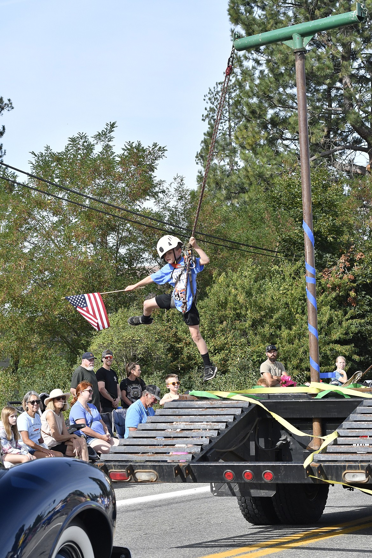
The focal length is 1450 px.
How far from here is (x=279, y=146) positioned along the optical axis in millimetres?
69750

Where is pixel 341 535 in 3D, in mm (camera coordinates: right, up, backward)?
(1384, -2288, -12945)

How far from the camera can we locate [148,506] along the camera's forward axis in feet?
57.1

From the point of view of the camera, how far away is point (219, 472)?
11.0m

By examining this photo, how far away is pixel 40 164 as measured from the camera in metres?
52.2

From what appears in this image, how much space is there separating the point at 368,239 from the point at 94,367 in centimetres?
2021

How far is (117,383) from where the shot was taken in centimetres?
2650

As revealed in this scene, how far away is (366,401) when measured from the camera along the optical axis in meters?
12.4

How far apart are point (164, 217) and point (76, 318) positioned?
7.29m

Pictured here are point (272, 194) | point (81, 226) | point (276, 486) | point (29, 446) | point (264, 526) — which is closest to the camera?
point (276, 486)

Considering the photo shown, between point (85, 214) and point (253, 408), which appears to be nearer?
point (253, 408)

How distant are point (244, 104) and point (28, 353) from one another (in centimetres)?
2375

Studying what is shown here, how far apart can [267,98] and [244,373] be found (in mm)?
25550

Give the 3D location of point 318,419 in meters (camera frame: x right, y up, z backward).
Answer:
(1.27, -1.35, -13.95)

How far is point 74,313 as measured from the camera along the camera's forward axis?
1933 inches

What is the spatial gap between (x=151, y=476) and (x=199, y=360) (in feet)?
126

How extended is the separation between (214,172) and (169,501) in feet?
186

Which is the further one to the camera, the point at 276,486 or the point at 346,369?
the point at 346,369

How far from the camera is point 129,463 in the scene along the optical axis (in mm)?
11602

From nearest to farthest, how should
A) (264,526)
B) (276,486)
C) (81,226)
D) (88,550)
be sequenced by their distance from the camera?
(88,550) → (276,486) → (264,526) → (81,226)

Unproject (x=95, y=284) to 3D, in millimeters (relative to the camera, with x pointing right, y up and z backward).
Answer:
(-3052, -192, -48750)

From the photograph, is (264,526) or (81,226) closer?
(264,526)

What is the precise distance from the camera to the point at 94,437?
68.3 ft
